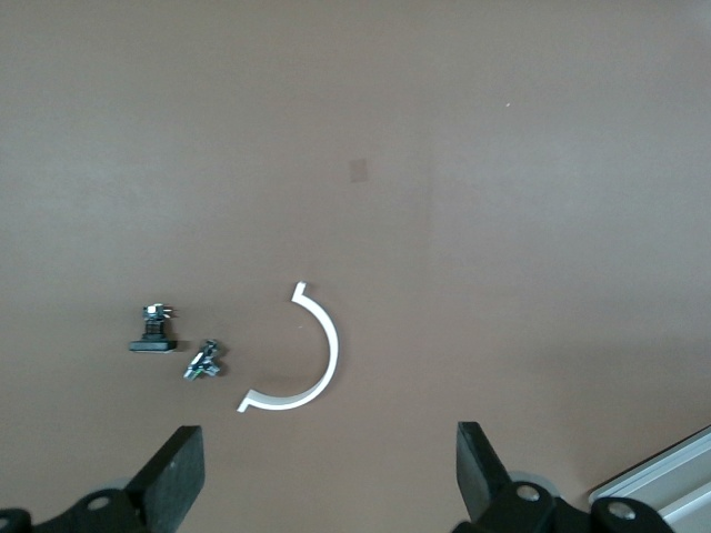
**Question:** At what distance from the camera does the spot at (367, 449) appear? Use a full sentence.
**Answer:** The spot at (367, 449) appears at a camera distance of 60.6 centimeters.

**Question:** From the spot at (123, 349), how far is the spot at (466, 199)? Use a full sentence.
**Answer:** The distance from the spot at (123, 349) to the spot at (466, 199) is 50.9 centimeters.

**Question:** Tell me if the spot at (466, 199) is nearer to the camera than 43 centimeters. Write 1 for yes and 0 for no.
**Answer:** 0

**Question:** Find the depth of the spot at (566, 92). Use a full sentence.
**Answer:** The camera sees the spot at (566, 92) at a depth of 55.9 centimeters.

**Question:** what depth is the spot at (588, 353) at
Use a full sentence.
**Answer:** In camera coordinates, the spot at (588, 353) has a depth of 59.4 centimeters.

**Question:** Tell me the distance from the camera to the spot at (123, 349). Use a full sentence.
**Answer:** The spot at (123, 349) sits 58.9 centimeters from the camera.

